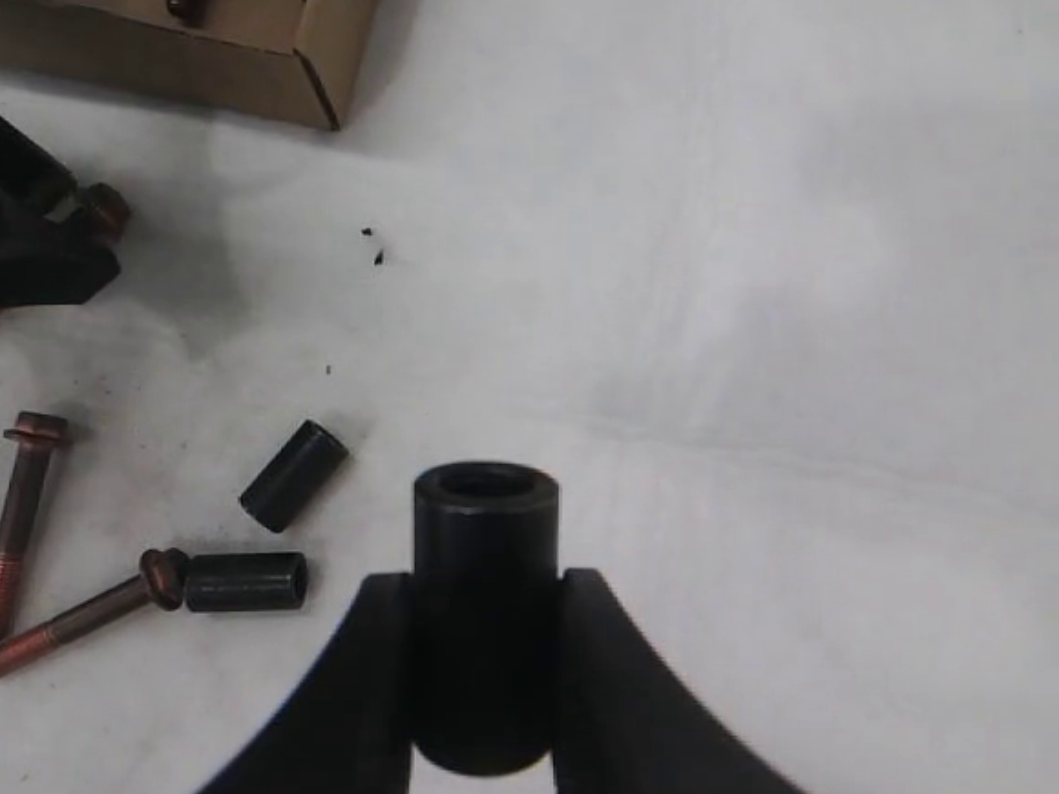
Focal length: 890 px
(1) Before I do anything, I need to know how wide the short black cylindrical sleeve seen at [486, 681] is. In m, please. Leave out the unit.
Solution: 0.017
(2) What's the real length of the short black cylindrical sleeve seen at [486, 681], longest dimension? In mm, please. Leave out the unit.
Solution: 38
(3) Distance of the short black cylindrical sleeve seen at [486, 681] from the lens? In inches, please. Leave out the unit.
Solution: 4.1
